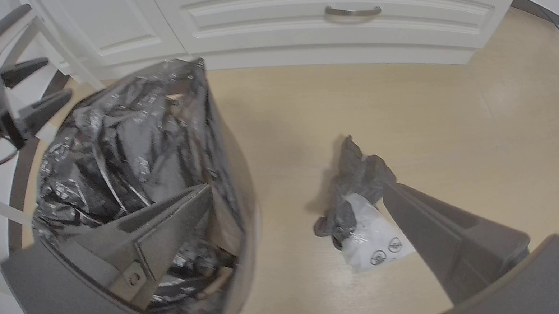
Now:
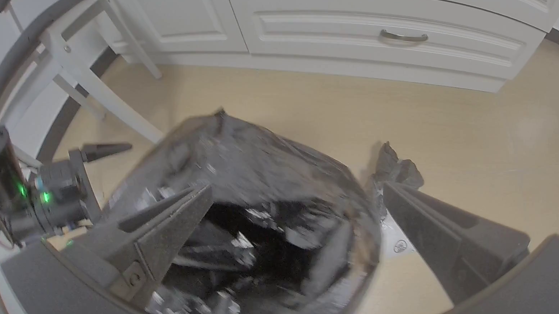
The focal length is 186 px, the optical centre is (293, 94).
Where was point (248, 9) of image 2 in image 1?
[174, 5]
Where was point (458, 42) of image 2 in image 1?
[418, 12]
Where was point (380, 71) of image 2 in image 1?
[334, 56]
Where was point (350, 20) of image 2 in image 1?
[288, 0]
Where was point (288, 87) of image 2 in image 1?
[235, 86]
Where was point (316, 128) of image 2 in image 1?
[268, 129]
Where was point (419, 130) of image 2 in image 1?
[385, 116]
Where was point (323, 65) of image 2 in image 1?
[270, 56]
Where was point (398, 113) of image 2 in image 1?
[359, 99]
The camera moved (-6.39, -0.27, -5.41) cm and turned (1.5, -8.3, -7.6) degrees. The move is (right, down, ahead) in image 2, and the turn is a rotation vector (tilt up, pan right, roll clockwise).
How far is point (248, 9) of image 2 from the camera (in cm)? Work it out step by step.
Match in image 1: (174, 5)
Lens distortion: too large to triangulate
Depth ≈ 40.9 cm
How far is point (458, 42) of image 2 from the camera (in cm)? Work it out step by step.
Match in image 1: (418, 12)
Lens distortion: too large to triangulate
Depth ≈ 33.4 cm
